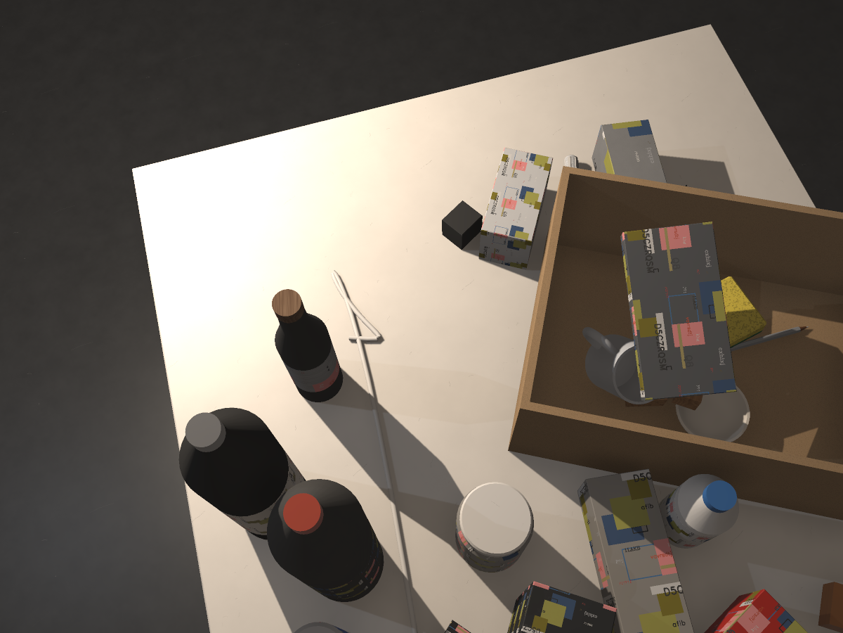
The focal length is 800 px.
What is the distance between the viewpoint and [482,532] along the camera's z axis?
816 millimetres

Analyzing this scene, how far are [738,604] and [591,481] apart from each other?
20.0 cm

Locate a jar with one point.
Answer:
[493,527]

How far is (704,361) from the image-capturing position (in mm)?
854

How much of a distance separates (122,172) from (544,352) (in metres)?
1.382

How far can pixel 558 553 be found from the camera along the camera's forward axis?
925 mm

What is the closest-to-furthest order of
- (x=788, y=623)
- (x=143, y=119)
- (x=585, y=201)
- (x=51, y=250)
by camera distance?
(x=788, y=623) → (x=585, y=201) → (x=51, y=250) → (x=143, y=119)

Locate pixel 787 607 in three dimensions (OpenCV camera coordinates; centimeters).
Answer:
(40.6, 32.3, 89.5)

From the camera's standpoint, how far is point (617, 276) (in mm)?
1063

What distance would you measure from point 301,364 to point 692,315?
0.425 m

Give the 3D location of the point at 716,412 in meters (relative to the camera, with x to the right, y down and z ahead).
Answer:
(0.360, 0.117, 0.980)

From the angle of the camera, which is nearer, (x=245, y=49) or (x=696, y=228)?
(x=696, y=228)

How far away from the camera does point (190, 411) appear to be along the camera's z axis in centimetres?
100.5

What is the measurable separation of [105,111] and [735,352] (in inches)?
67.09

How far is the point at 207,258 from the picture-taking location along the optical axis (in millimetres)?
1093

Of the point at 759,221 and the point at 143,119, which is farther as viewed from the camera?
the point at 143,119

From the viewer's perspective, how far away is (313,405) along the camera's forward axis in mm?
1005

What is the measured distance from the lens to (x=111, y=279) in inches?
73.74
